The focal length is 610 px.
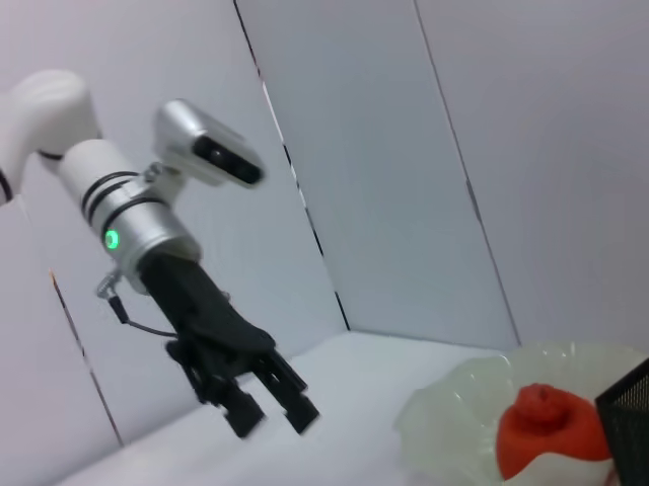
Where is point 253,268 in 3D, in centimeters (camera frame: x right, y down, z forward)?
(-12.7, 3.9, 98.9)

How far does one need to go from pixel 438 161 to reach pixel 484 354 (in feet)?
0.811

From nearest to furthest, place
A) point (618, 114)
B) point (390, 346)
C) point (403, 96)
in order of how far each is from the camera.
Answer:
point (618, 114) → point (403, 96) → point (390, 346)

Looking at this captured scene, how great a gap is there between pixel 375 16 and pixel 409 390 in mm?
447

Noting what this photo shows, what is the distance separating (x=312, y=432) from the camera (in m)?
0.708

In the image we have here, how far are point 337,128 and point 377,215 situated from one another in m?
0.138

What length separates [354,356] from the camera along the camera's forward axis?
0.920 metres

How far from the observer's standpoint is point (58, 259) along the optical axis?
84.9 centimetres

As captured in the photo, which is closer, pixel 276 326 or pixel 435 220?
pixel 435 220

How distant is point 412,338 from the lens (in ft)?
3.009

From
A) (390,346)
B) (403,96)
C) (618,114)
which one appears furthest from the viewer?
(390,346)

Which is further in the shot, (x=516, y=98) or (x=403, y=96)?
(x=403, y=96)

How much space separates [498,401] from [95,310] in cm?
57.5

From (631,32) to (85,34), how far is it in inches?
27.33

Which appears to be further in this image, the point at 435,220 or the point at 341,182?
the point at 341,182

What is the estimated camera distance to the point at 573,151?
0.582 m

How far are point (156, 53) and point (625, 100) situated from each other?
25.66 inches

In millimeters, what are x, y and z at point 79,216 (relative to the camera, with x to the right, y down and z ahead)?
(-351, -40, 862)

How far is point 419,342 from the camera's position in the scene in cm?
88.4

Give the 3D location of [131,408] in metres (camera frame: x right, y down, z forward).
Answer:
(-0.290, 0.239, 0.898)

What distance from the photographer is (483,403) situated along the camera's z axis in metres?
0.575

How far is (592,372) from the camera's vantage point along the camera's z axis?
55.2 centimetres

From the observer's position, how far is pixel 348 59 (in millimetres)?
801
